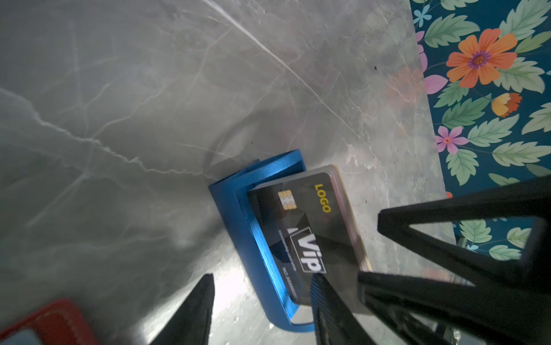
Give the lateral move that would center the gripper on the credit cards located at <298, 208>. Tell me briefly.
From here, 0.7 inches to the right.
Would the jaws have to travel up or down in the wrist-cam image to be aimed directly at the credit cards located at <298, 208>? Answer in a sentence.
Go up to aim at the credit cards located at <298, 208>.
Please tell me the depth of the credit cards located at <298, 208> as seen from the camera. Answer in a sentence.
The credit cards located at <298, 208> sit about 4.2 inches away.
